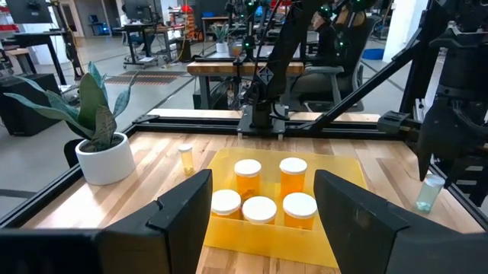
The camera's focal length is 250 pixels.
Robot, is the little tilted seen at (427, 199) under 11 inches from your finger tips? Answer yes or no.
No.

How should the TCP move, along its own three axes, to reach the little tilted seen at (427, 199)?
Right 11.5 inches, then down 7.1 inches, then forward 9.9 inches.

